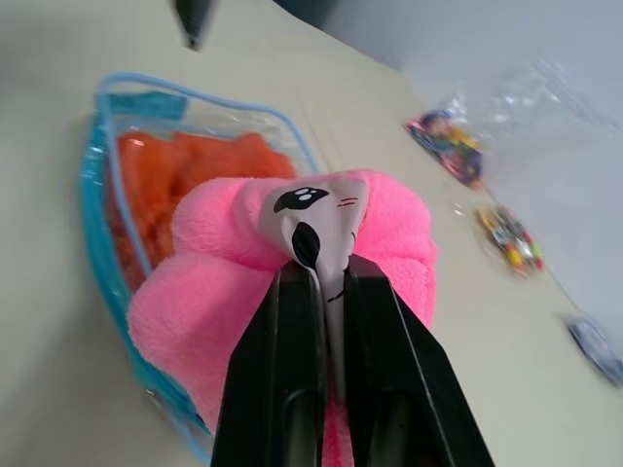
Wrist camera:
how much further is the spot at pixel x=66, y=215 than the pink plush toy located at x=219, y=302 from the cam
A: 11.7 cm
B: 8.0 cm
A
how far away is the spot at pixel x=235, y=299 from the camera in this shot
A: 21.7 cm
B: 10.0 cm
B
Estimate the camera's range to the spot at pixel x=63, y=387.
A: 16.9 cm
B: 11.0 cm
A
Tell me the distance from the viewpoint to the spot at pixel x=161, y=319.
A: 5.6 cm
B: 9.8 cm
B
